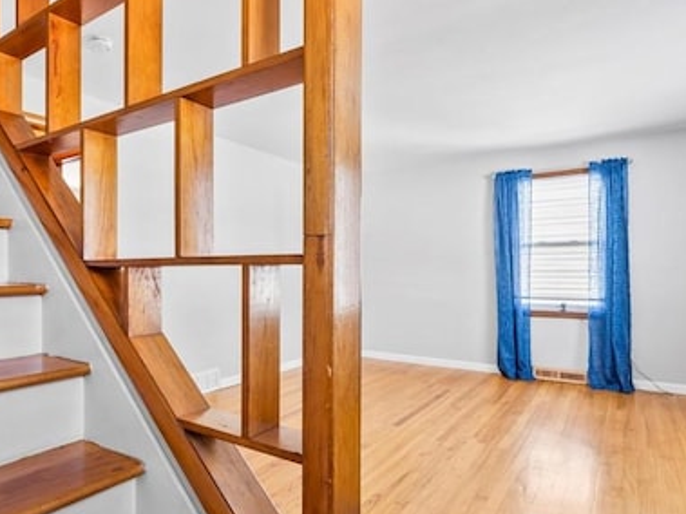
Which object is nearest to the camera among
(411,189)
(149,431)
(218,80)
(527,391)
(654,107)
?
(218,80)

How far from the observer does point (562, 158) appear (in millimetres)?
5206

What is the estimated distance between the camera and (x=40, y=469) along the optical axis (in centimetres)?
95

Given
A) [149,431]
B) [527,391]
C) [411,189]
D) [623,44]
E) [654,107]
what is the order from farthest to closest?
[411,189] > [527,391] > [654,107] > [623,44] > [149,431]

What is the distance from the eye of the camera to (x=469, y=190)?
565 cm

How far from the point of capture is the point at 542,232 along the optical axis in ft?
17.5

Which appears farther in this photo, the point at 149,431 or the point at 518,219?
the point at 518,219

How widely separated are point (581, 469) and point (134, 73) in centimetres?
310

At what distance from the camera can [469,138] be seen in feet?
15.6

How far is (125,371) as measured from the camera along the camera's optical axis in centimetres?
105

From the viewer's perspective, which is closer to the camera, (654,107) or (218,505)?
(218,505)

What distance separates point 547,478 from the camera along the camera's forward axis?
9.61 feet

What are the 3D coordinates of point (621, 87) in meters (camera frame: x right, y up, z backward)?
(1.74, 1.10, -3.52)

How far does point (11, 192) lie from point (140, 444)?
806 millimetres

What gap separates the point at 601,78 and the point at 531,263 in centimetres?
233

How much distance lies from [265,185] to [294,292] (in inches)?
45.1

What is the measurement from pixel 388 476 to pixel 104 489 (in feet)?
6.98

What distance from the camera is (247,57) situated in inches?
33.2

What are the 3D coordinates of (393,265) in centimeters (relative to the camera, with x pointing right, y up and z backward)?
(54, -8, -609)

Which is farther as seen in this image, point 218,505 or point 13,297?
point 13,297

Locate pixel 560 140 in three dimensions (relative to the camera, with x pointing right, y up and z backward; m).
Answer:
(1.93, 1.09, -4.96)

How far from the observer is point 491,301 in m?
5.61

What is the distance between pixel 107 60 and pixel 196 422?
2505 mm
